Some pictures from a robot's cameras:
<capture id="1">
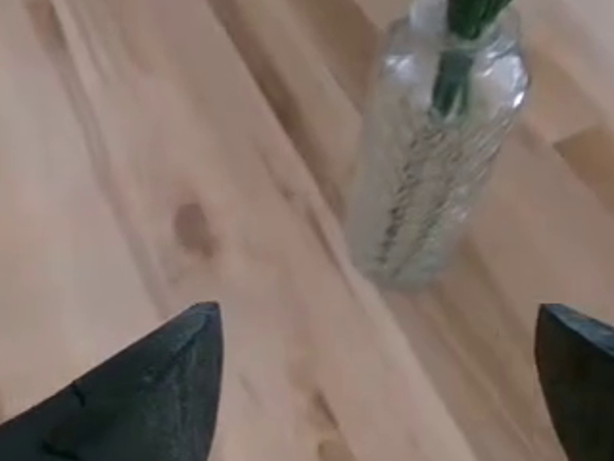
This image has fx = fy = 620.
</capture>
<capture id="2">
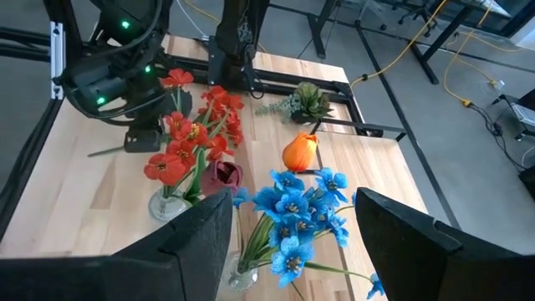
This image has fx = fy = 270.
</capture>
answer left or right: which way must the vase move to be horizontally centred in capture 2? right
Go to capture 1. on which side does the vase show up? right
